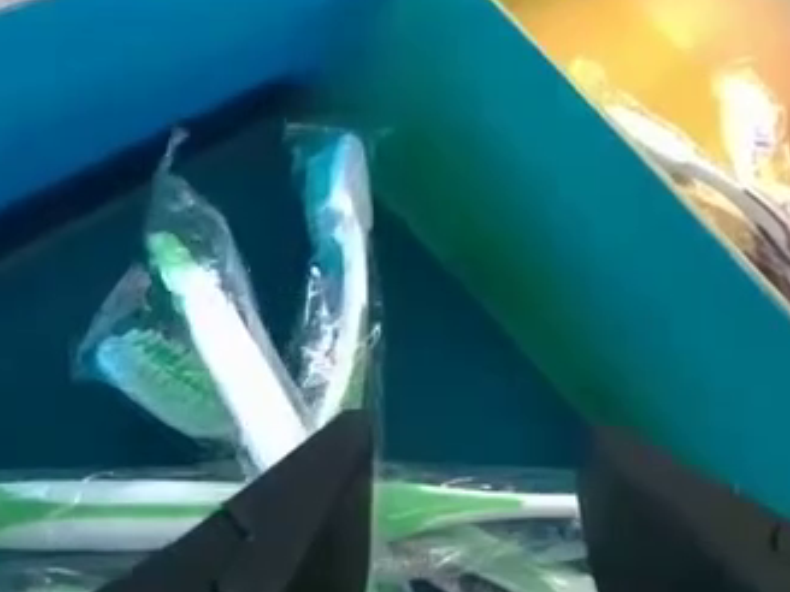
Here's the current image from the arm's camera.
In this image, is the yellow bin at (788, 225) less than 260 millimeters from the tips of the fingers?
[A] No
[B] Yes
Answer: [B] Yes
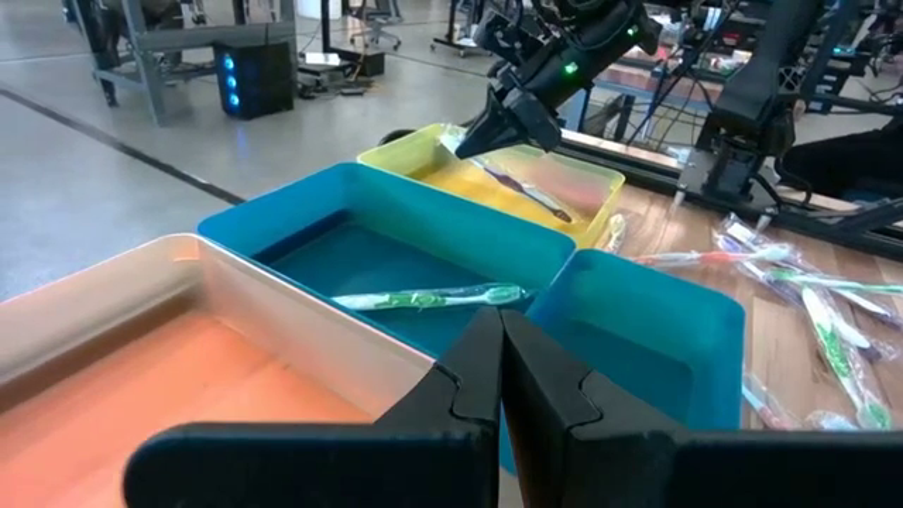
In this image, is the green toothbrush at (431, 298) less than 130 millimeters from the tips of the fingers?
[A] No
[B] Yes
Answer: [A] No
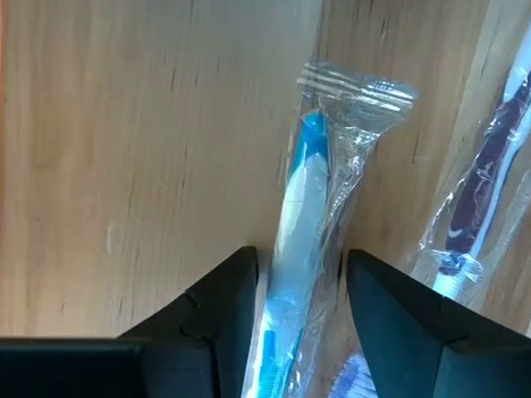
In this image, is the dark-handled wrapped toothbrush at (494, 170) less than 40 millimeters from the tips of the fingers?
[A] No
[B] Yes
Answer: [A] No
